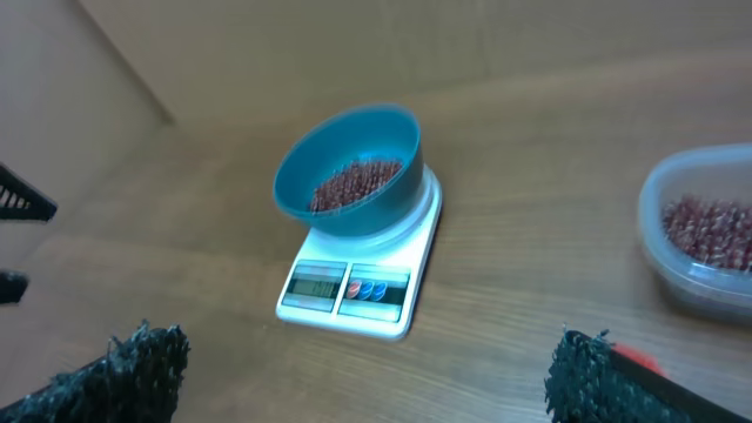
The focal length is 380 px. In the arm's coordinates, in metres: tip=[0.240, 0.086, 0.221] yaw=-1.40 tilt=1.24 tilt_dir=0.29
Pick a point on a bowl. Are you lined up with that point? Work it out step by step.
Bowl: at (371, 133)
Spot straight below the gripper: below the image
Error right in the image: about -0.059 m
Error up in the image: about 0.348 m
Image right, in the arm's axes = (cos(yaw), sin(yaw)) = (cos(-1.40), sin(-1.40)) = (0.170, -0.985)
Image up, in the arm's axes = (-sin(yaw), cos(yaw)) = (0.985, 0.170)
Move = error right * image right + error up * image up = -0.059 * (0.170, -0.985) + 0.348 * (0.985, 0.170) = (0.333, 0.117) m
Goal = tip + move = (0.240, 0.086) + (0.333, 0.117) = (0.573, 0.203) m
Distance to move = sqrt(0.333^2 + 0.117^2) = 0.353 m
Lined up (within 0.02 m)? 0.353 >= 0.02, so no
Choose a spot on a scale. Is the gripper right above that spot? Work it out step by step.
Scale: at (356, 274)
Spot straight below the gripper: below the image
Error right in the image: about -0.096 m
Error up in the image: about 0.191 m
Image right, in the arm's axes = (cos(yaw), sin(yaw)) = (cos(-1.40), sin(-1.40)) = (0.170, -0.985)
Image up, in the arm's axes = (-sin(yaw), cos(yaw)) = (0.985, 0.170)
Move = error right * image right + error up * image up = -0.096 * (0.170, -0.985) + 0.191 * (0.985, 0.170) = (0.172, 0.127) m
Goal = tip + move = (0.240, 0.086) + (0.172, 0.127) = (0.412, 0.213) m
Distance to move = sqrt(0.172^2 + 0.127^2) = 0.214 m
Lined up (within 0.02 m)? 0.214 >= 0.02, so no
